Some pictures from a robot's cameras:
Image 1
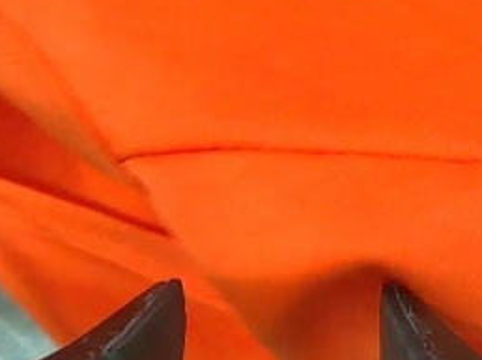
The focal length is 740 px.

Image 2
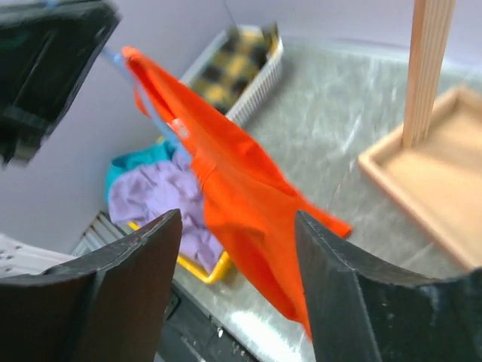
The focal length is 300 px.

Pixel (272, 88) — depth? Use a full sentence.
The camera is separated from pixel (272, 88) by 809 mm.
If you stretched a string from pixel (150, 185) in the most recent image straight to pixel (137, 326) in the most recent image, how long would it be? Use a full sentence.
The distance separating pixel (150, 185) in the most recent image and pixel (137, 326) in the most recent image is roughly 654 mm.
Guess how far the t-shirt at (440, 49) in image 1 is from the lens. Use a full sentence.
The distance between the camera and the t-shirt at (440, 49) in image 1 comes out to 155 mm.
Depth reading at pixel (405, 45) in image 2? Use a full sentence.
The picture puts pixel (405, 45) in image 2 at a depth of 697 mm.
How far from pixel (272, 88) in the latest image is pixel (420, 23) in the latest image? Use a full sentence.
Measured point to point, pixel (420, 23) in the latest image and pixel (272, 88) in the latest image are 485 mm apart.
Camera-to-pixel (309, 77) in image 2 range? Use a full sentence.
From where the picture was taken, pixel (309, 77) in image 2 is about 778 mm away.
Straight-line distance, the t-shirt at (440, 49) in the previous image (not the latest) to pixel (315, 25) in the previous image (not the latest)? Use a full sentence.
The distance of the t-shirt at (440, 49) in the previous image (not the latest) from pixel (315, 25) in the previous image (not the latest) is about 27 mm.
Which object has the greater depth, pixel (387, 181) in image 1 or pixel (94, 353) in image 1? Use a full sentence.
Depth comparison of pixel (387, 181) in image 1 and pixel (94, 353) in image 1: the farther is pixel (387, 181) in image 1.
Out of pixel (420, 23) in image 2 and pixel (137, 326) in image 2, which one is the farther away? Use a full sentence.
Seen from the camera, of pixel (420, 23) in image 2 and pixel (137, 326) in image 2 the further one is pixel (420, 23) in image 2.
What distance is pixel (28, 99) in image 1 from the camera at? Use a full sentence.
The estimated depth of pixel (28, 99) in image 1 from the camera is 159 mm.
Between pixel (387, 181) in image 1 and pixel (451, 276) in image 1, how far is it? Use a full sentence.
The real-world distance between pixel (451, 276) in image 1 and pixel (387, 181) in image 1 is approximately 22 mm.
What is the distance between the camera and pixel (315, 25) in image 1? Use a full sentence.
The camera depth at pixel (315, 25) in image 1 is 159 mm.
